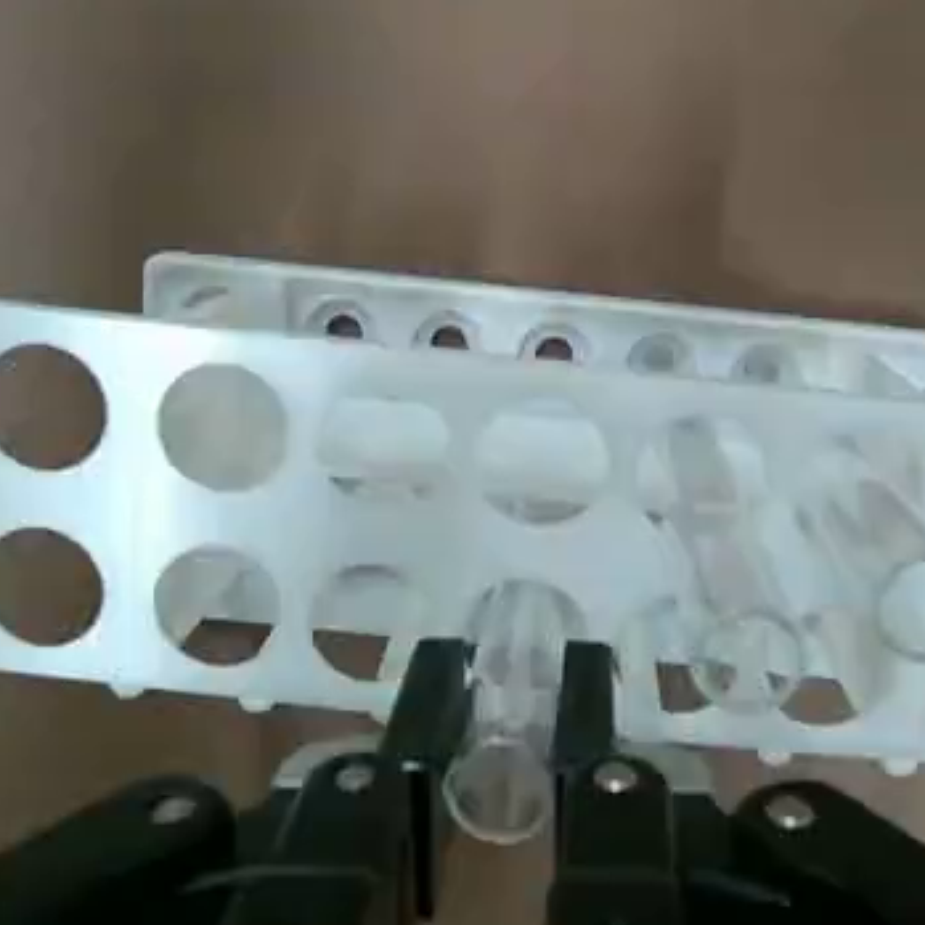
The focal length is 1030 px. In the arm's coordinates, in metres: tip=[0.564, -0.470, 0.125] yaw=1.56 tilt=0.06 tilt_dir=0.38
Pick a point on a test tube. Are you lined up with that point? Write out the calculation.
Test tube: pixel (504, 732)
Where the gripper would land: (517, 697)
Gap right in the picture ≈ 0.000 m
Gap up in the picture ≈ 0.007 m (as if seen from straight overhead; perspective puts the point's pixel below the landing spot)
Picture right, in the arm's axes = (cos(yaw), sin(yaw)) = (cos(1.56), sin(1.56)) = (0.011, 1.000)
Picture up, in the arm's axes = (-sin(yaw), cos(yaw)) = (-1.000, 0.011)
Move = gap right × picture right + gap up × picture up = 0.000 × (0.011, 1.000) + 0.007 × (-1.000, 0.011) = (-0.007, 0.000) m
Target = tip + move = (0.564, -0.470) + (-0.007, 0.000) = (0.557, -0.470) m
Length of the move = √((-0.007)² + 0.000²) = 0.007 m
Lined up (within 0.02 m)? 0.007 < 0.02, so yes
